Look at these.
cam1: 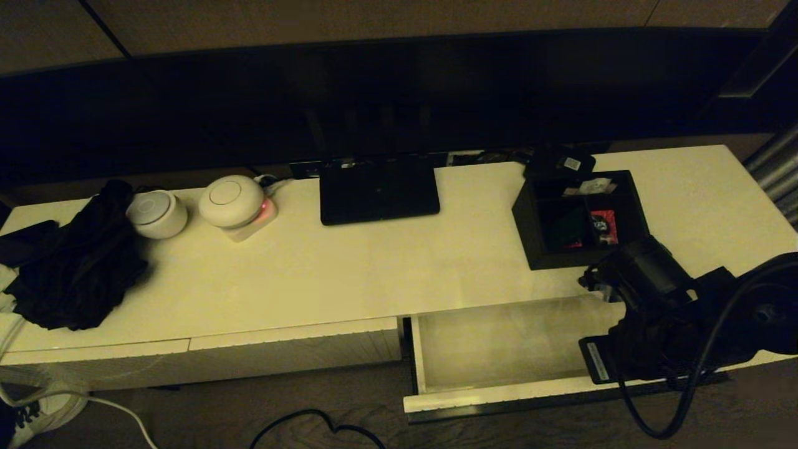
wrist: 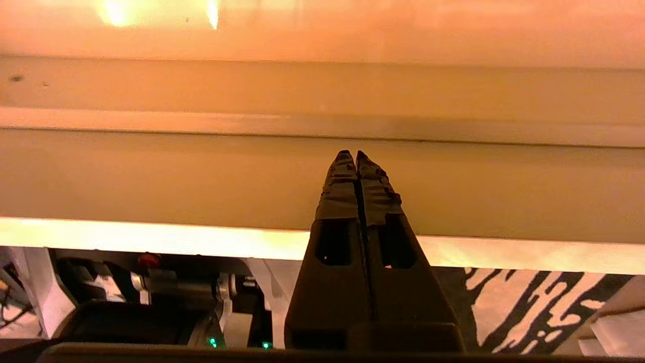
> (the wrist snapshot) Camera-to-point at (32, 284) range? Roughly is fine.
51 cm
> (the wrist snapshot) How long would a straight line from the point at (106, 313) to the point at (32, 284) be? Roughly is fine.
20 cm
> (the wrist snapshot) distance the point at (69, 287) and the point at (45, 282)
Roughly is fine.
3 cm
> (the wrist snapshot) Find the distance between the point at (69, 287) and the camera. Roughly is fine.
52 cm
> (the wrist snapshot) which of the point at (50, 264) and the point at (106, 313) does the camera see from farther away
the point at (50, 264)
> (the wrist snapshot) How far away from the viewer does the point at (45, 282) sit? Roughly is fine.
51 cm
